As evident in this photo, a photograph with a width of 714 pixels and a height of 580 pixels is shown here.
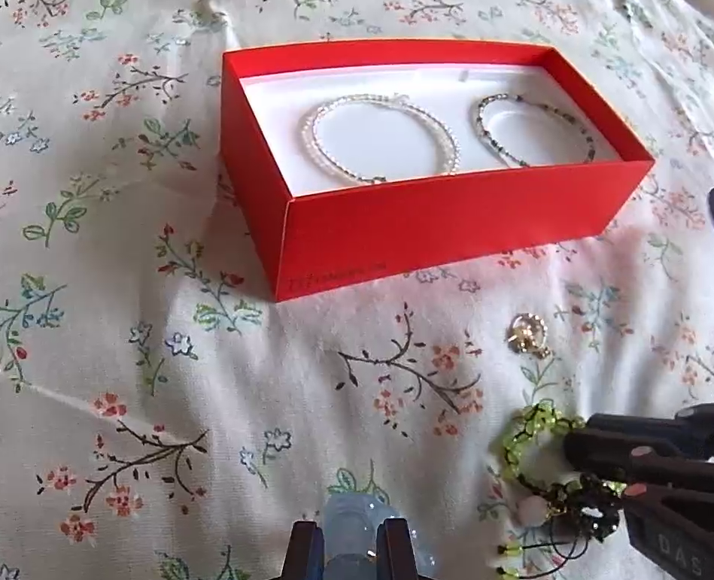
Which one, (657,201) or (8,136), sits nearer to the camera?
(8,136)

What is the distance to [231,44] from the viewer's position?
295 mm

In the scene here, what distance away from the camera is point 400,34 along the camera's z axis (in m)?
0.336

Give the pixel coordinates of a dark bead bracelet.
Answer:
[533,129]

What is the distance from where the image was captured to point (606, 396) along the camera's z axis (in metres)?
0.217

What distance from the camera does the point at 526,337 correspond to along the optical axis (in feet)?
0.735

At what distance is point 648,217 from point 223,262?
23.6 centimetres

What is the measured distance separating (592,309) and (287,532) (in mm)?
168

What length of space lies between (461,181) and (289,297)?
7.9 cm

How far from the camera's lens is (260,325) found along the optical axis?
0.207 meters

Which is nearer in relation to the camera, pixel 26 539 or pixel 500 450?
pixel 26 539

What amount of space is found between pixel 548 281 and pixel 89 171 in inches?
8.54

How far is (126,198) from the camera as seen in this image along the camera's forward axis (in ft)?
0.724

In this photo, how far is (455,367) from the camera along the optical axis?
208 millimetres

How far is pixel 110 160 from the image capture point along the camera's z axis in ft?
0.764

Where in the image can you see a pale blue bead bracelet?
(351,560)

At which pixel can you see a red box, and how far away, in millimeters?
(431,226), 210 millimeters

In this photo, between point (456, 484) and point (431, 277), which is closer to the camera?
point (456, 484)

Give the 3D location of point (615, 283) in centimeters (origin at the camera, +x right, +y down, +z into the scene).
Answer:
(12.8, -0.7, 25.2)

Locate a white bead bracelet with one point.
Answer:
(382, 135)

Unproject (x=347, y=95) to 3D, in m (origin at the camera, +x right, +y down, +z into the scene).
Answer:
(-0.004, -0.088, 0.237)
